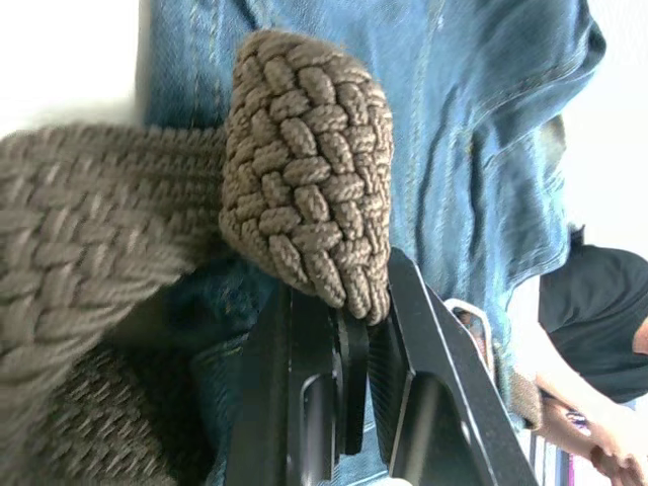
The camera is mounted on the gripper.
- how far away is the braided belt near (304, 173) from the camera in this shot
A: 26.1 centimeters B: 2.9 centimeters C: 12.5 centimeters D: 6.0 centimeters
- D
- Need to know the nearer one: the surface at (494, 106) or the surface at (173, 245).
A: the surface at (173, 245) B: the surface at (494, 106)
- A
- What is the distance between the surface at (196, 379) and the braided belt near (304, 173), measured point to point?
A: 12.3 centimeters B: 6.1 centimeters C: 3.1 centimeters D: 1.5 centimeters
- B
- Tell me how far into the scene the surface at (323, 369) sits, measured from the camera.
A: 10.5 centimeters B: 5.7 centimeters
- B
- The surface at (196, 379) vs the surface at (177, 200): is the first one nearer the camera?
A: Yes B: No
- B
